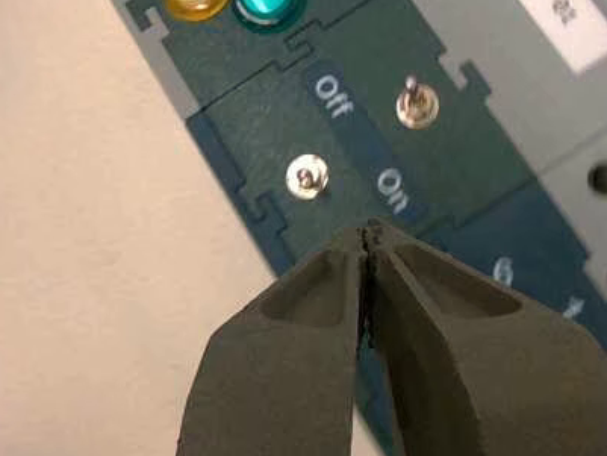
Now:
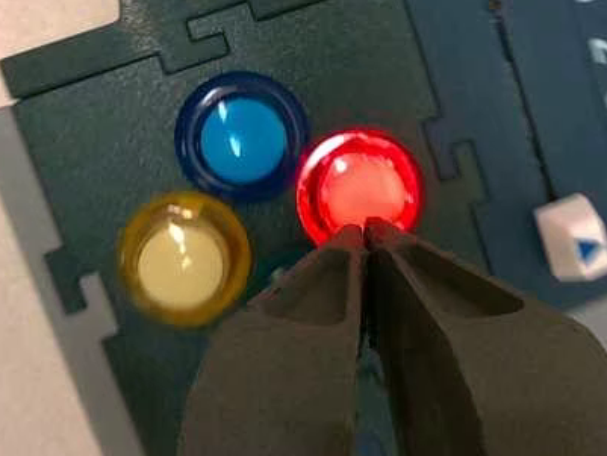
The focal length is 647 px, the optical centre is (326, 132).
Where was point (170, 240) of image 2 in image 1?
out of view
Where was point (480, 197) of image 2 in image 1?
out of view
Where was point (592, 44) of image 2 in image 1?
out of view
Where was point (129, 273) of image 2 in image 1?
out of view
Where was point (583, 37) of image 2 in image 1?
out of view
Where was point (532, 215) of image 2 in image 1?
out of view
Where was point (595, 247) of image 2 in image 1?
out of view
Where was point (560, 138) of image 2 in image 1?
out of view
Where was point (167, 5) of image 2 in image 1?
out of view
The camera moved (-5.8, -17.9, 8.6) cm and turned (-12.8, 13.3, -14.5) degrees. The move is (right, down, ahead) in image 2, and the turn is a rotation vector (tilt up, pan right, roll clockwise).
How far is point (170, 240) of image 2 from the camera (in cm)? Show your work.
Match in image 1: out of view, so can't triangulate
Depth ≈ 15.5 cm
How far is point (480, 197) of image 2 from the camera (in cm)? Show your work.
Match in image 1: out of view, so can't triangulate
Depth ≈ 17.1 cm
